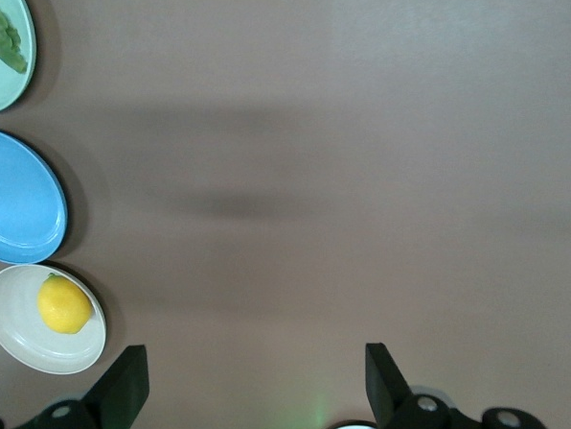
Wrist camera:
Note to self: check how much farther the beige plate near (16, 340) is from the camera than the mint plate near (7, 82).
15 cm

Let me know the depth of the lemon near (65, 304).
51 cm

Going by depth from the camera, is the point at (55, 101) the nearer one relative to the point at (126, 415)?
no

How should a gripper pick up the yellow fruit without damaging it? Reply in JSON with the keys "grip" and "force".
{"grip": "close the fingers around the widest part of the fruit", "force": "gentle, just enough to stop it slipping"}

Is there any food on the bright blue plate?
No, it looks empty.

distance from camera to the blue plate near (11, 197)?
52 cm

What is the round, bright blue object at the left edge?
It is a blue plate.

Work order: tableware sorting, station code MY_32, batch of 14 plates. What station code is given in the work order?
The station code is MY_32.

